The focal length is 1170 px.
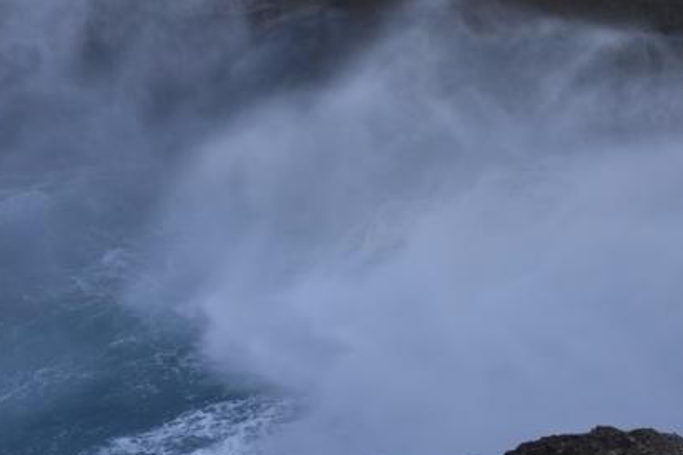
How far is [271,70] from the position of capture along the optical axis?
74.1 feet

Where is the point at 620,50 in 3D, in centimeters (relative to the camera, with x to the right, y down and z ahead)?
(465, -296, 1923)

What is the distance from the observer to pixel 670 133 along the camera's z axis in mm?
18427

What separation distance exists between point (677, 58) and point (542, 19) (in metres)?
2.48

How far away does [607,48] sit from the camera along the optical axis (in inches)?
763

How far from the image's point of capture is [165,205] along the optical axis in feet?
69.4

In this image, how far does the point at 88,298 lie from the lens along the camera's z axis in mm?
17220

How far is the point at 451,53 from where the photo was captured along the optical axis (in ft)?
68.9

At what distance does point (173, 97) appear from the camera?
76.1 feet

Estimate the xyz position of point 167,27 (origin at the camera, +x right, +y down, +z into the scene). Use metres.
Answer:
(-3.19, -3.68, 21.92)

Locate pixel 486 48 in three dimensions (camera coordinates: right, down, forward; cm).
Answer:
(258, -319, 2075)

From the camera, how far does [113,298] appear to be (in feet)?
56.4

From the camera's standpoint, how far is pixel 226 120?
23.0 metres
